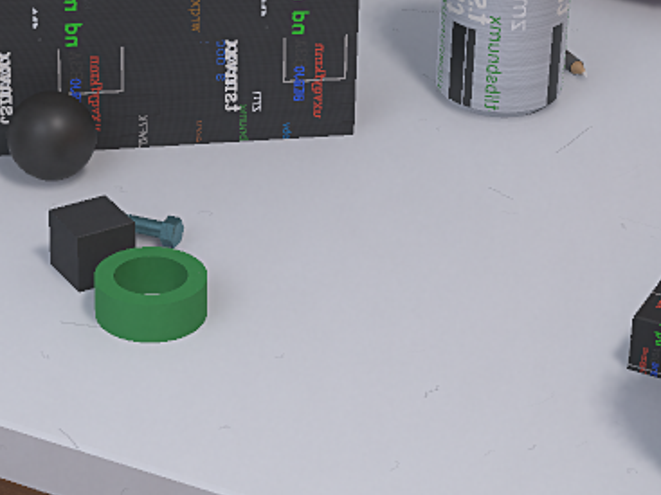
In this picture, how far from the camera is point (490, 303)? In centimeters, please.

Roughly 100.8cm from the viewpoint.

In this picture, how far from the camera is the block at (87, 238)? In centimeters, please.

Roughly 99.3cm from the viewpoint.

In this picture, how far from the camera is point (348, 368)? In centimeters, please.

Roughly 95.9cm from the viewpoint.

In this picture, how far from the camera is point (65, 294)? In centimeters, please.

Roughly 100.3cm from the viewpoint.

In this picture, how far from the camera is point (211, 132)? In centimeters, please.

Roughly 112.6cm from the viewpoint.

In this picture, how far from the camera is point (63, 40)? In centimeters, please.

Roughly 108.6cm from the viewpoint.

